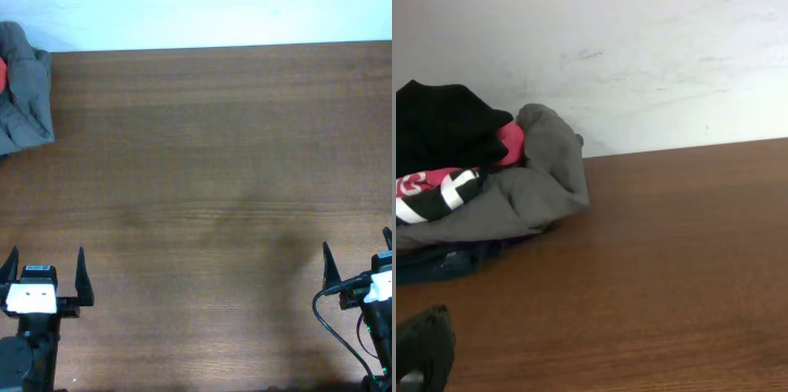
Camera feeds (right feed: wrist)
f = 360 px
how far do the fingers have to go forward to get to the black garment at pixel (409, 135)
309 millimetres.
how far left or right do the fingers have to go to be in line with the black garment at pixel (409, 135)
Left by 243 millimetres.
